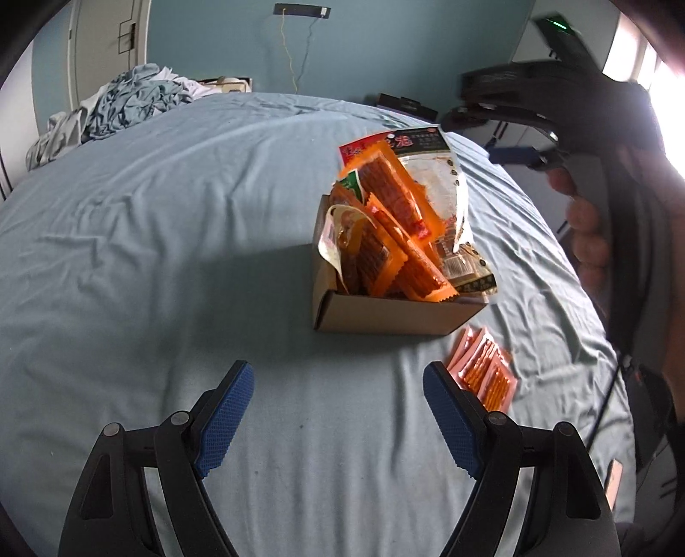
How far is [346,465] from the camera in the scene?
0.201m

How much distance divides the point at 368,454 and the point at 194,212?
36.8 cm

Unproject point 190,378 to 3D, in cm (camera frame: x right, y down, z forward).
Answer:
(-13.8, 8.0, 20.8)

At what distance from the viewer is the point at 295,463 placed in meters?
0.192

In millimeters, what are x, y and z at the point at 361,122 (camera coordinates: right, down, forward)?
(64, -505, 669)

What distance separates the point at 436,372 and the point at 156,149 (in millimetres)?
627

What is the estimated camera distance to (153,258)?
0.873ft

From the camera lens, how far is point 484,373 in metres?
0.283

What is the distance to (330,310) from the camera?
23.4 cm

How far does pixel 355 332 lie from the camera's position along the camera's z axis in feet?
0.915

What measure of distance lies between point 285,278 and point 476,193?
53.8 cm

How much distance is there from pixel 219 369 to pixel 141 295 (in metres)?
0.132

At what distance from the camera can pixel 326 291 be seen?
0.219 meters

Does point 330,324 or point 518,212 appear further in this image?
point 518,212

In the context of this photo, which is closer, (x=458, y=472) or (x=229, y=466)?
(x=229, y=466)

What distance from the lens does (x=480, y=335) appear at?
315mm

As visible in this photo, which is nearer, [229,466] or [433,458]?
[229,466]

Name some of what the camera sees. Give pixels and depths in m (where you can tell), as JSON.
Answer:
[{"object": "brown cardboard box", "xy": [385, 317], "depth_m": 0.253}, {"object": "black cable", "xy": [603, 409]}]
